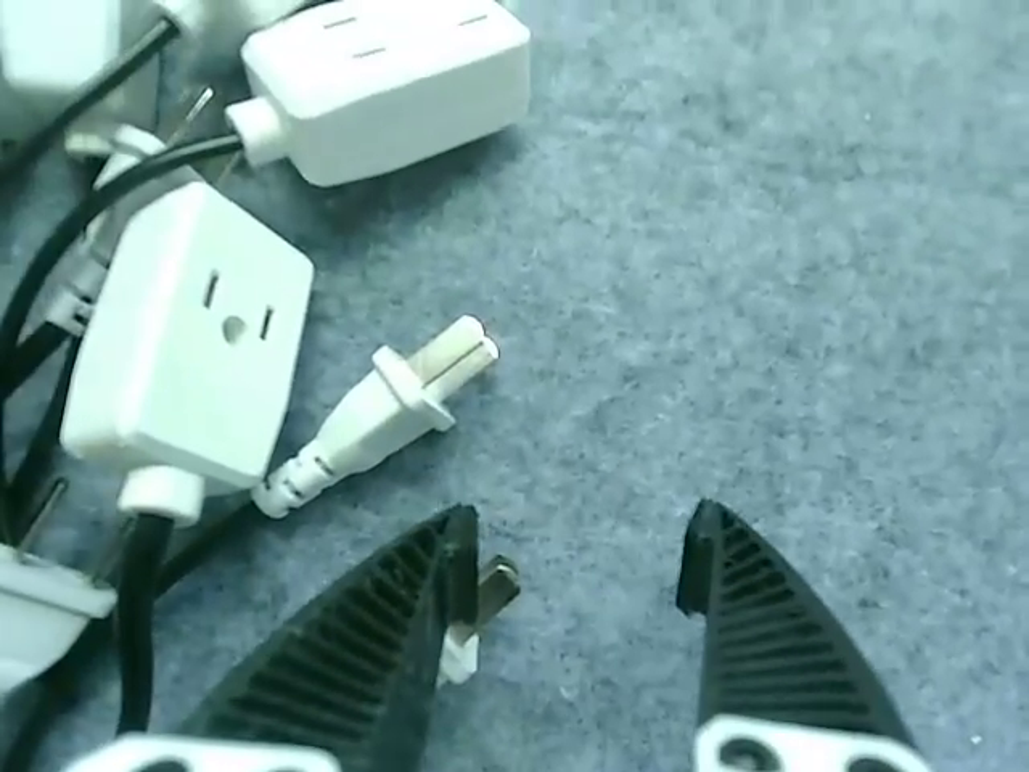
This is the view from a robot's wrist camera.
Tell me how far it is between the white two-prong plug at (404,394) and the socket block at (185,338). Measure in cm.

3.6 cm

The length of the socket block is what? Measure in cm.

4.6 cm

What's the camera depth reading for the socket block? Measure in cm.

11.4 cm

Along the viewing direction, how far away is the white two-prong plug? Measure in cm.

12.7 cm

